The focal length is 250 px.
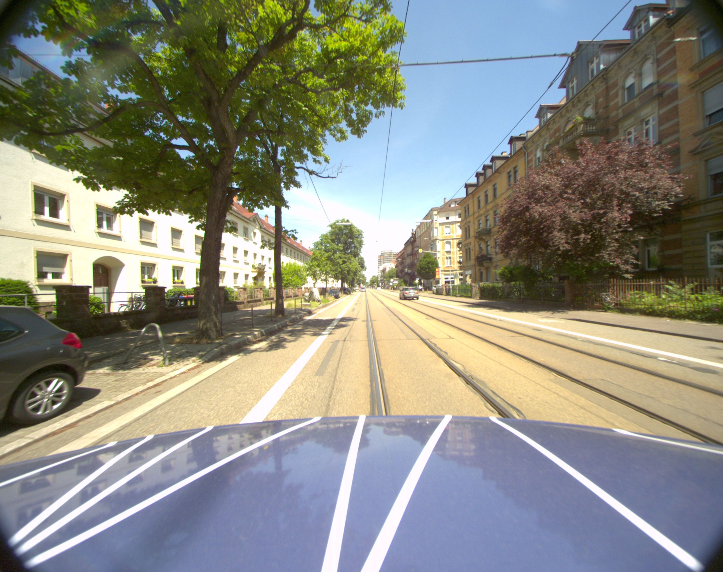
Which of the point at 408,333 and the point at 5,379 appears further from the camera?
the point at 408,333

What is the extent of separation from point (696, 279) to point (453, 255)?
160ft

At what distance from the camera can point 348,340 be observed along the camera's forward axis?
806 centimetres

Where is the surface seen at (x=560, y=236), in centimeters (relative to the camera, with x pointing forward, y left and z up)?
(1235, -959, 256)

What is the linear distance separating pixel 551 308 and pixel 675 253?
6.97 meters

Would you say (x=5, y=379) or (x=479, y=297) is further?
(x=479, y=297)

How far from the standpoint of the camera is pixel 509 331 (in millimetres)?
8741

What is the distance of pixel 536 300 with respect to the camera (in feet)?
55.1

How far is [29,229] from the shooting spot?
11.3 meters

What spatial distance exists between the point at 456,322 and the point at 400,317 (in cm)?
323

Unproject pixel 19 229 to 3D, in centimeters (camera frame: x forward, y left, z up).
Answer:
(1096, 1481, 254)

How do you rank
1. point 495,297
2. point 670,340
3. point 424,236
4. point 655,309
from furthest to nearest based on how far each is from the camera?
1. point 424,236
2. point 495,297
3. point 655,309
4. point 670,340

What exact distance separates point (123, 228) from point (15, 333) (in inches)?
668

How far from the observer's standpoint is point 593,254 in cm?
1237

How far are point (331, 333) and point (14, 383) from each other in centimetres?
719

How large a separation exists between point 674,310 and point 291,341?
1386cm

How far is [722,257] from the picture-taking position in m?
13.5

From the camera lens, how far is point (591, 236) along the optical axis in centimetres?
1350

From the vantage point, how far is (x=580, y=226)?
1207 cm

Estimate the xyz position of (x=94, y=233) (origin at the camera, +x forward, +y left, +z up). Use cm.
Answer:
(1396, 1475, 301)

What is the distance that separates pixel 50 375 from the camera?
10.7 ft

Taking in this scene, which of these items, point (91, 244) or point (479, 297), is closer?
point (91, 244)

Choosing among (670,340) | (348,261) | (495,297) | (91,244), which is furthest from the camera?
(348,261)
